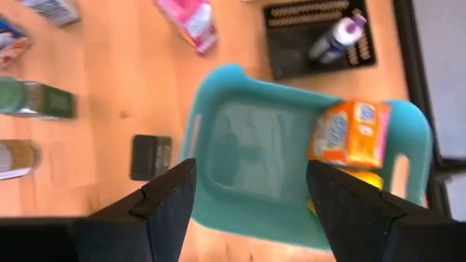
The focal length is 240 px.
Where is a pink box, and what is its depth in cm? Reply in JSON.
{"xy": [188, 13], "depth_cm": 26.1}
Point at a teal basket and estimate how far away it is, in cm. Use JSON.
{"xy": [253, 117], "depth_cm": 37.8}
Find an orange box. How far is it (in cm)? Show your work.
Position in the image: (348, 139)
Edge pixels: (344, 166), (353, 101)
Size in pixels = sqrt((353 - 344)^2 + (166 - 101)^2) = 66 px
Actual size ≈ 7.3 cm
Distance = focal length * actual size / size in pixels = 240 * 7.3 / 66 = 26.5 cm
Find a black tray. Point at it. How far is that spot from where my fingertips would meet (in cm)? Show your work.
Where the fingertips would meet: pixel (254, 170), depth ≈ 10.9 cm
Black tray: pixel (298, 21), depth ≈ 37.6 cm
Ahead = object depth - fingertip depth = 37.6 - 10.9 = 26.7 cm
Right of the fingertips ≈ 9.7 cm
Down from the fingertips ≈ -19.3 cm
Distance = sqrt(ahead^2 + right^2 + down^2) = sqrt(26.7^2 + 9.7^2 + (-19.3)^2) = 34.3 cm
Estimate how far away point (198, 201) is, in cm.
30.0
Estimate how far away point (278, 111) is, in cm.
37.9
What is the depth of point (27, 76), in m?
0.37
